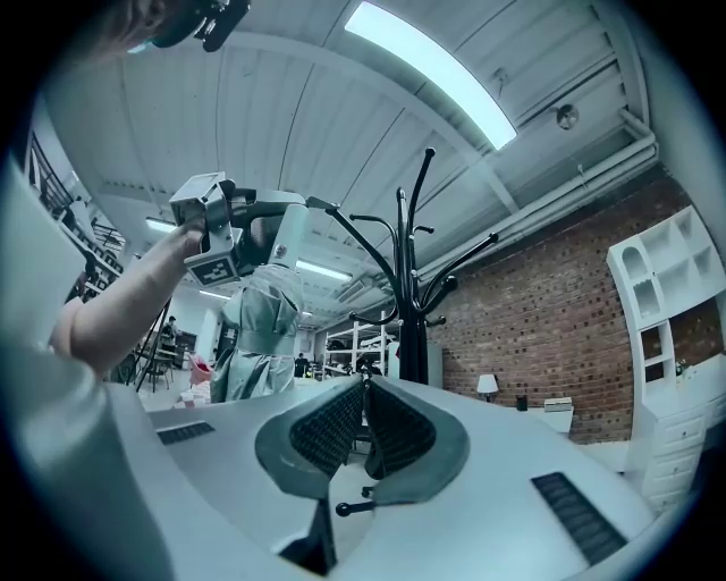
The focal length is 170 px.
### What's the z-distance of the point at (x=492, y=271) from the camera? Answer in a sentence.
The camera is 183.9 centimeters from the point at (x=492, y=271).

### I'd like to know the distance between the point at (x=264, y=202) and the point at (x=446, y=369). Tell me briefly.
255.1 centimeters or so.

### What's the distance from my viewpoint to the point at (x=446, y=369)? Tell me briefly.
Looks like 210.1 centimeters.

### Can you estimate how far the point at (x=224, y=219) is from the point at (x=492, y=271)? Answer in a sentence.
It comes to 241.0 centimeters.

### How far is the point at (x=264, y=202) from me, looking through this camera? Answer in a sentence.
That's 19.6 centimeters.

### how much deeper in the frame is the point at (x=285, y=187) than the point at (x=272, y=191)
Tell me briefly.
140.7 centimeters farther.

